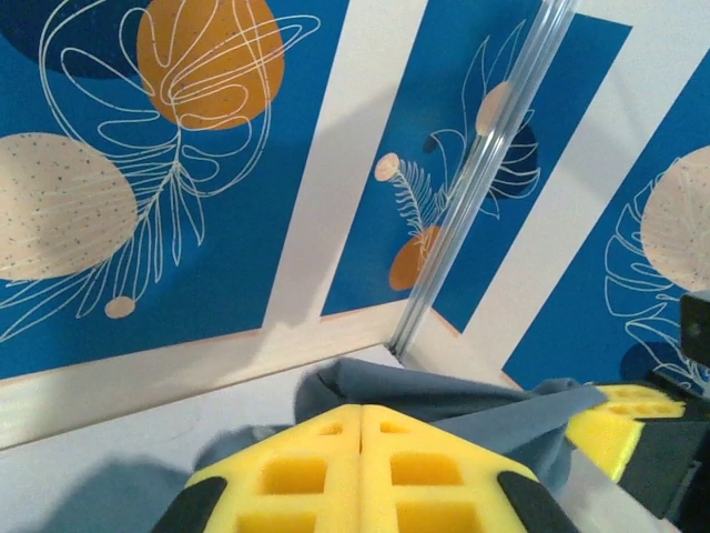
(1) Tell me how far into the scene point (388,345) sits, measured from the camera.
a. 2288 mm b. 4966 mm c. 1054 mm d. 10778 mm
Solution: c. 1054 mm
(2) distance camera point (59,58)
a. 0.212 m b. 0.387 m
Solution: b. 0.387 m
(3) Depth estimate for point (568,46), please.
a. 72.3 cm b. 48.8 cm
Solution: a. 72.3 cm
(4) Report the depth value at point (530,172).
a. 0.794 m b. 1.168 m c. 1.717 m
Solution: a. 0.794 m
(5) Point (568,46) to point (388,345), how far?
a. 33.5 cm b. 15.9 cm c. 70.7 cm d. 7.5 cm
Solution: c. 70.7 cm
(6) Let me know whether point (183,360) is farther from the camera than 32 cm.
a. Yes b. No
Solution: a. Yes
